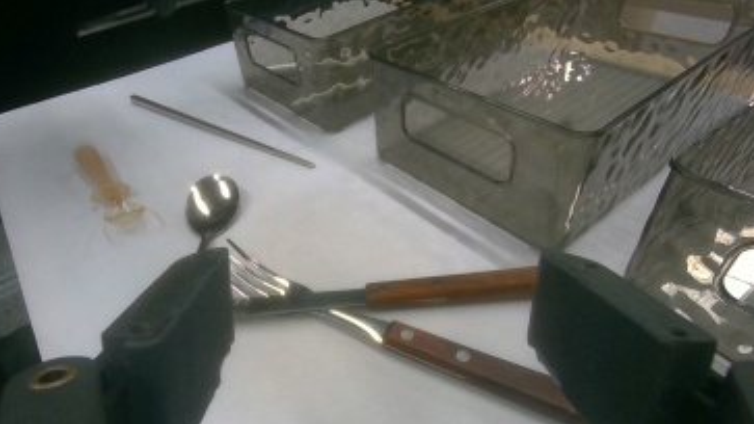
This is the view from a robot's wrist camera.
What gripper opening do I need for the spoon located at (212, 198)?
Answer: I'd put it at 0.044 m.
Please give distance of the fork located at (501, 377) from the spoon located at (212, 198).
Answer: Around 0.208 m, point to point.
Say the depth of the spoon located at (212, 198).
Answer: It's roughly 0.301 m from the lens.
